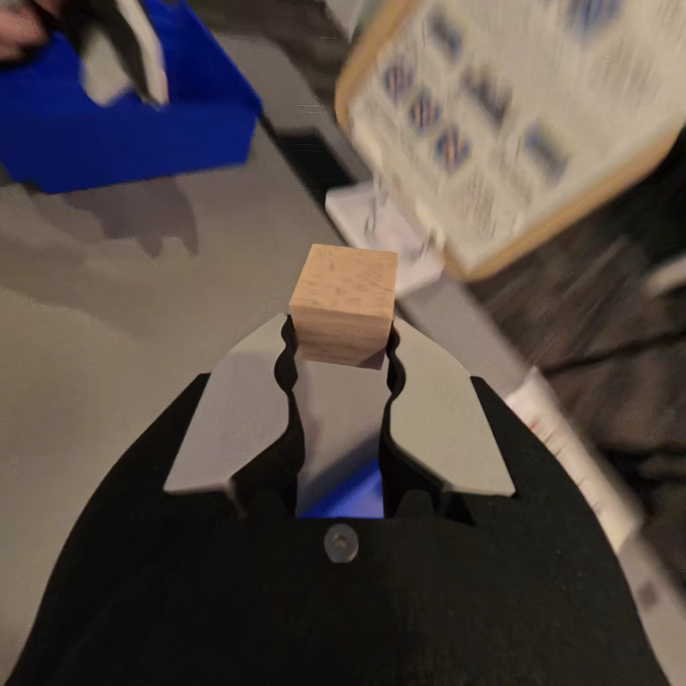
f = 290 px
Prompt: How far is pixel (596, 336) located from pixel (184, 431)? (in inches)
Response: ~108.7 in

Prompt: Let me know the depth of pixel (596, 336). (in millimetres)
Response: ~2091 mm

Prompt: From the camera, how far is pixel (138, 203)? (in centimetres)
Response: ~38.0 cm

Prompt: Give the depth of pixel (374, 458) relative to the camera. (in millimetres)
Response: ~369 mm

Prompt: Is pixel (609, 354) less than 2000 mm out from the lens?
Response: yep

